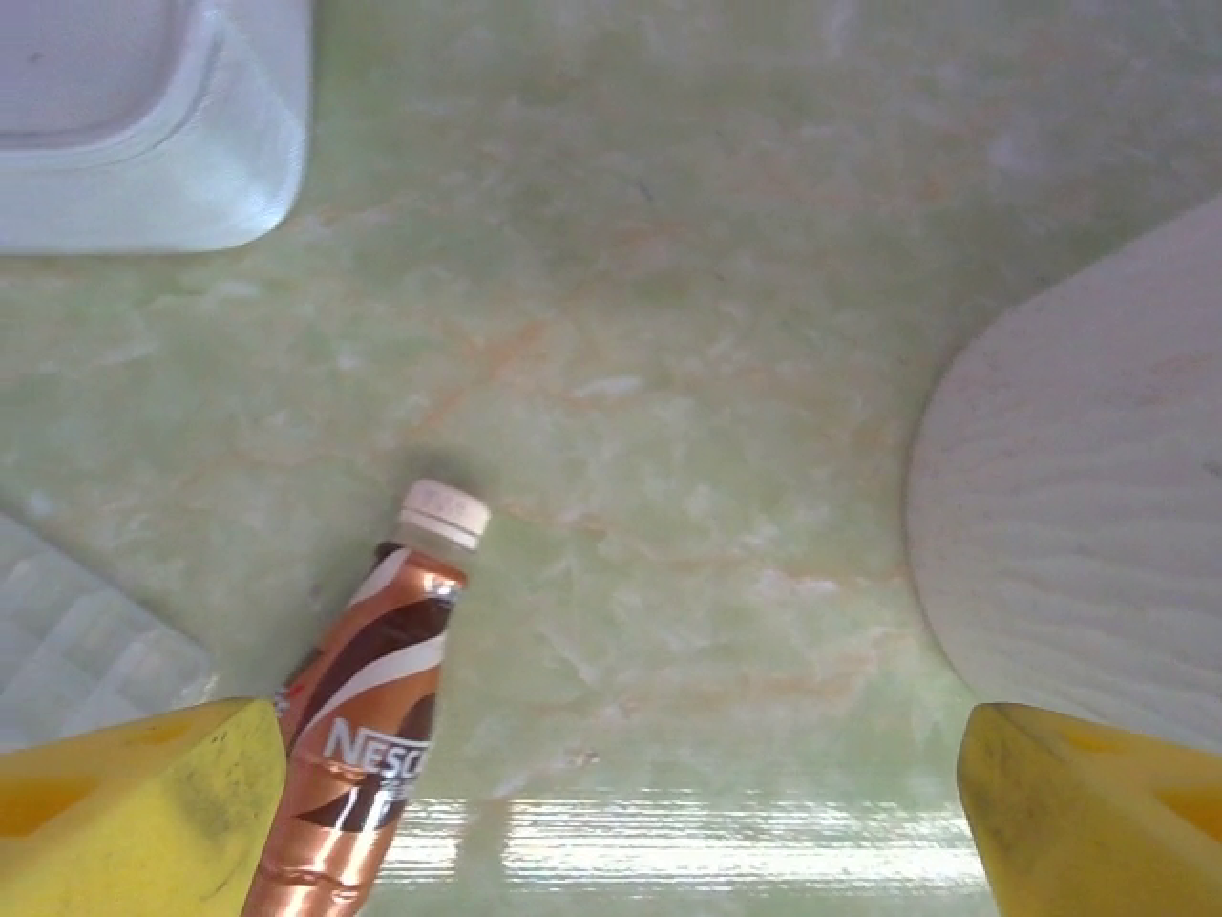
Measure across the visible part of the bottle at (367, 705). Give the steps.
Physical span ≈ 5.2 cm
Opposite edges: (287, 684), (433, 723)
Span in pixels = √((433 − 287)² + (723 − 684)²) = 151 px
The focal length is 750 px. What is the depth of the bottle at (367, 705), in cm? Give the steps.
Depth = focal length × physical span / span in pixels = 750 × 5.2 / 151 = 25.8 cm
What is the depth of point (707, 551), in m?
0.319
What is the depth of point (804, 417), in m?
0.328
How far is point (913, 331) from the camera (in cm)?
33.6
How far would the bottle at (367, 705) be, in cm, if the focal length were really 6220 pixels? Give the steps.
Depth = focal length × physical span / span in pixels = 6220 × 5.2 / 151 = 214.2 cm
